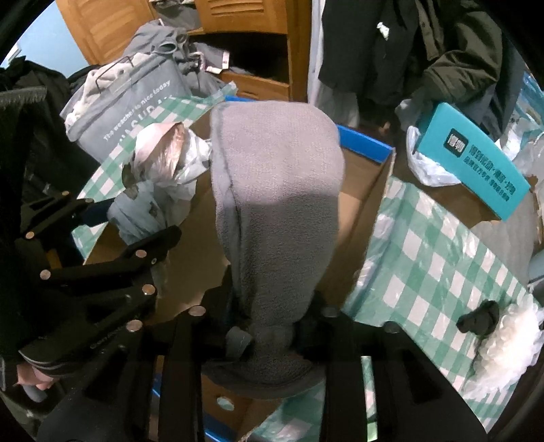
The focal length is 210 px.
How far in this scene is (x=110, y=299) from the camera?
7.3cm

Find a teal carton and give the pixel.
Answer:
(476, 163)

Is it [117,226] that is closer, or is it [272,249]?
[272,249]

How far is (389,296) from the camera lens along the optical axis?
0.208 meters

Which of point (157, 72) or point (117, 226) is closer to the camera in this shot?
point (117, 226)

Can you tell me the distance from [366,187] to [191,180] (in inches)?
8.03

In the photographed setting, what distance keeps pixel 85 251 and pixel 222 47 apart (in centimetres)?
93.7

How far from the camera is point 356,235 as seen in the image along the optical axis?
8.47 inches

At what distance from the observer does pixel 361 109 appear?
0.646 meters

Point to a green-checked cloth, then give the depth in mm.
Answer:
[425,245], 227 mm

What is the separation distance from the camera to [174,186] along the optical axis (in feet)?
0.483

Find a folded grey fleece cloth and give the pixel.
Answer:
(275,204)

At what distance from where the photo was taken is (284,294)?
7.9cm

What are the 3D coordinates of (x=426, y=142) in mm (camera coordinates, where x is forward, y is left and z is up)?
(327, -349, 165)

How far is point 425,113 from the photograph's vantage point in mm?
328

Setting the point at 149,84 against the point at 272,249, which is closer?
the point at 272,249

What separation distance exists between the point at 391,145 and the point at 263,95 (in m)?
0.518

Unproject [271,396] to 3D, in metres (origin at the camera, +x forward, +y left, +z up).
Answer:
(0.068, -0.003, -0.077)

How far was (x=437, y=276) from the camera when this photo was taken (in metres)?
0.212

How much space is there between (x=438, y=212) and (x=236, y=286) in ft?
1.022
